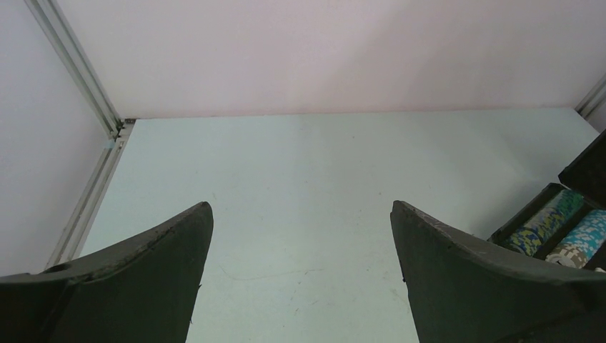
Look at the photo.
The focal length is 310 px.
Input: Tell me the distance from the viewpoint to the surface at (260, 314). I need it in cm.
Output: Its depth is about 44.6 cm.
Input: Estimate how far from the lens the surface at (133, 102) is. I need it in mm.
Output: I'd estimate 690 mm.
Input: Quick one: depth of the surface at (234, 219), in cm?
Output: Somewhere near 54.8 cm.
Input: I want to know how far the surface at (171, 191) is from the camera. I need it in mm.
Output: Depth: 585 mm.
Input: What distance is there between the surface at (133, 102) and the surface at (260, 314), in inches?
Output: Estimated: 21.5 in.
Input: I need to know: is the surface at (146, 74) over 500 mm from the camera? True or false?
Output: True.
